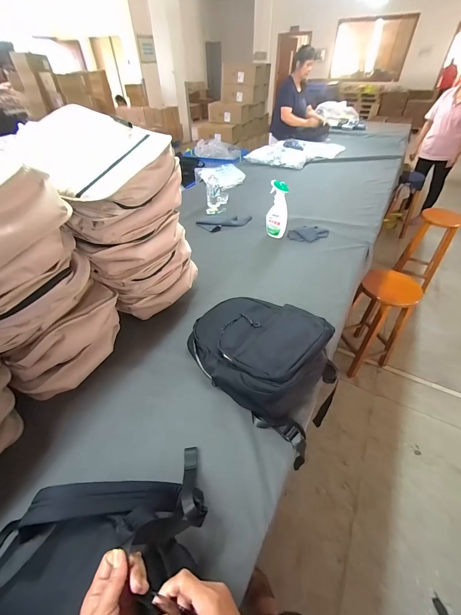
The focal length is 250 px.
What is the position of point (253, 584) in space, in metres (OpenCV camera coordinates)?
(0.087, 1.036, 0.950)

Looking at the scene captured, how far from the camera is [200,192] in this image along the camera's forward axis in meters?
1.902

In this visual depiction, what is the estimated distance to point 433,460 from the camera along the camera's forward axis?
1.280 metres

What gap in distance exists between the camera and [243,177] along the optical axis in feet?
6.506

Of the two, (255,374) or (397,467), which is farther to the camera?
(397,467)

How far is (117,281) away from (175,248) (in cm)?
19.6

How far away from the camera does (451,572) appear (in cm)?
99.6

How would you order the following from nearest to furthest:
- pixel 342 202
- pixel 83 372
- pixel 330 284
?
1. pixel 83 372
2. pixel 330 284
3. pixel 342 202

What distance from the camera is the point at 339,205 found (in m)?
2.295

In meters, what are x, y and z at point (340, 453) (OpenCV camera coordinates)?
(0.567, 0.751, 1.311)

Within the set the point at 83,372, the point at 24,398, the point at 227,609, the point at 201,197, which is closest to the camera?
the point at 227,609

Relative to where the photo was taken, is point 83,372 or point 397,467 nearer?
point 83,372

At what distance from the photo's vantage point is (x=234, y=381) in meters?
0.583

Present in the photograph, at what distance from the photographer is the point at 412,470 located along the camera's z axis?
4.108 ft

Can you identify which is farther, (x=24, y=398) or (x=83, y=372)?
(x=83, y=372)

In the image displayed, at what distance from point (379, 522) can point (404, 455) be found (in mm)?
351

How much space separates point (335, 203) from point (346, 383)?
62.94 inches

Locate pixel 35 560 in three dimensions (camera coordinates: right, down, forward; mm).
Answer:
(-328, 425, 427)

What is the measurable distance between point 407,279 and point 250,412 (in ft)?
3.979

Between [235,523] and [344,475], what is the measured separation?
1032 mm

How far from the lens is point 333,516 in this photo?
114.2 cm

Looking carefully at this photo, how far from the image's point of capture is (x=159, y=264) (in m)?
0.725

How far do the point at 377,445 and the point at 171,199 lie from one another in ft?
4.994
